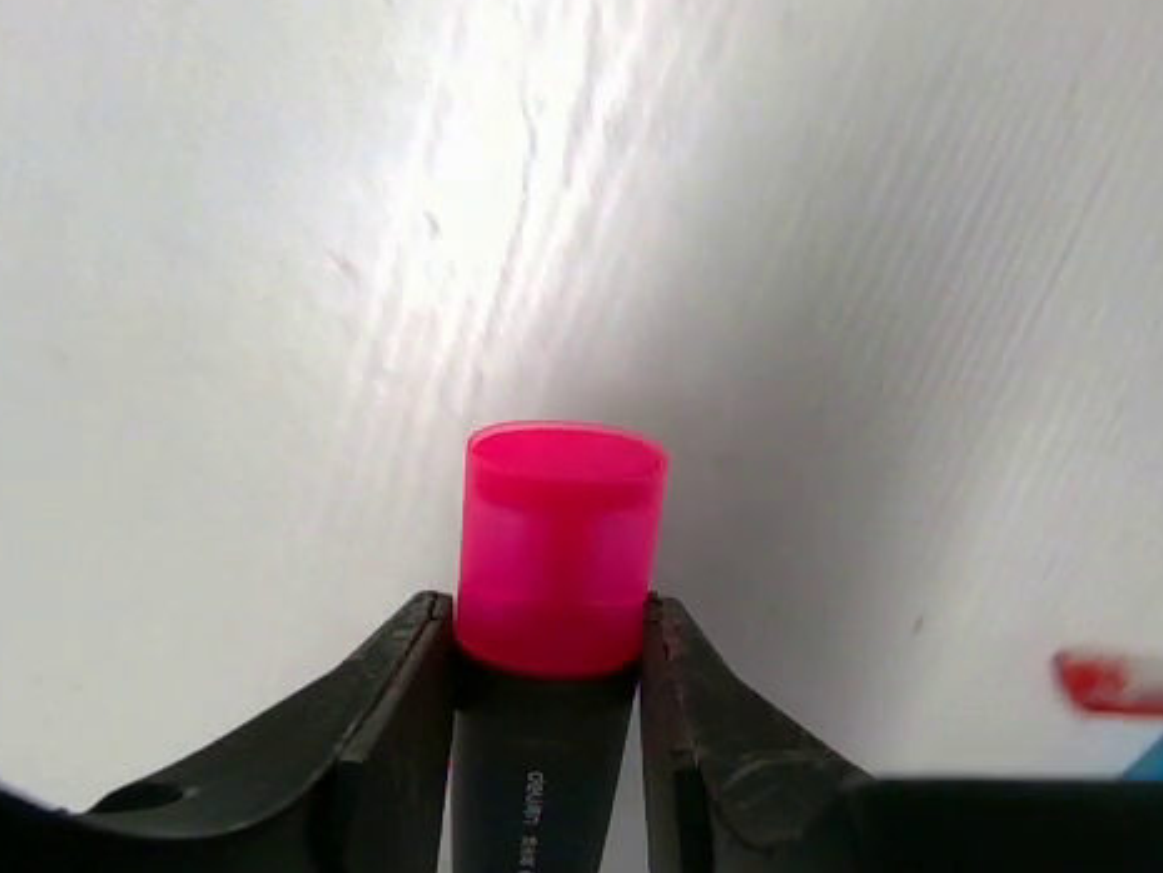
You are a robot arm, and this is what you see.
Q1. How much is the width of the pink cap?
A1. 2.5 cm

